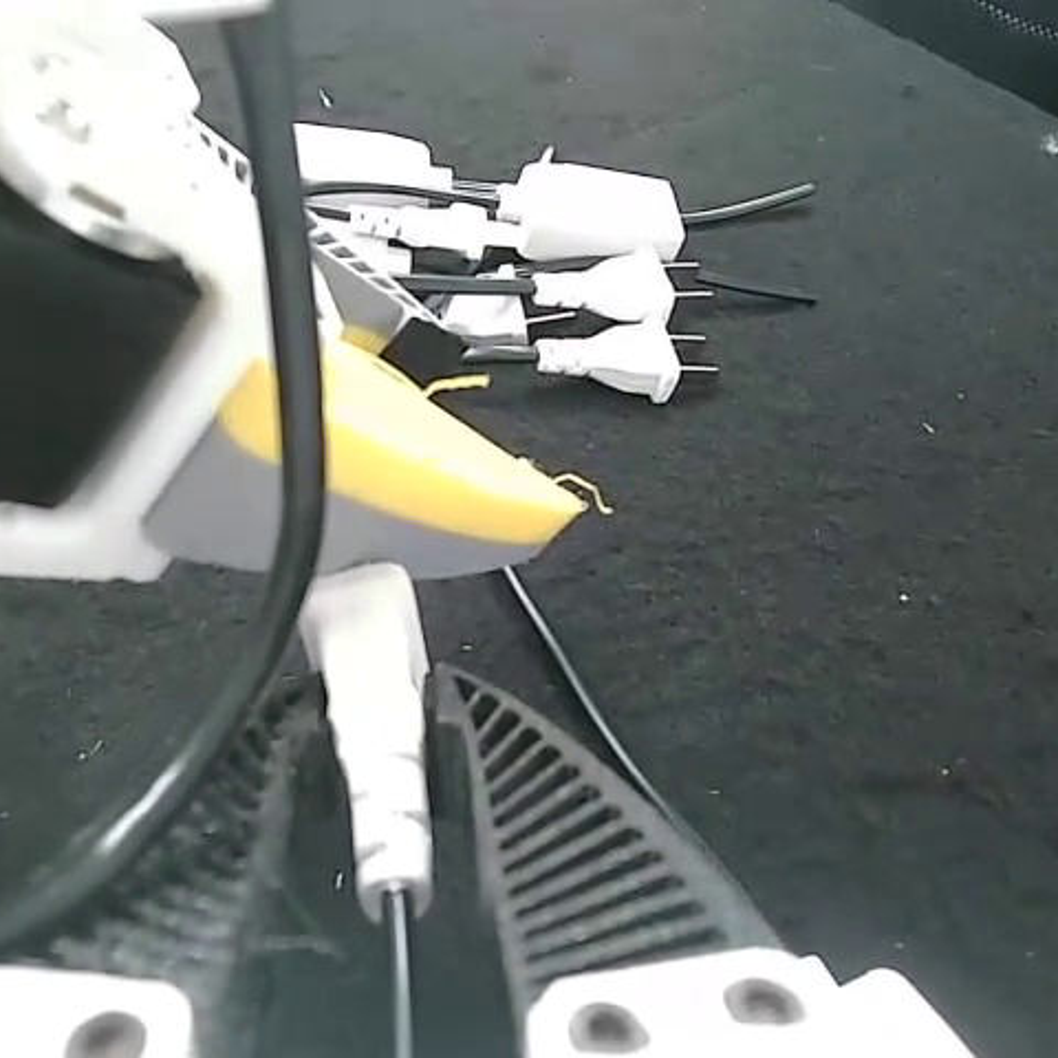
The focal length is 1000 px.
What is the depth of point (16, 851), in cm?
18.8
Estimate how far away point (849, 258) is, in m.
0.320
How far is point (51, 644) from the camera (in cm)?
21.5
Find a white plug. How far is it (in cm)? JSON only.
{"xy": [631, 358], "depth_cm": 26.7}
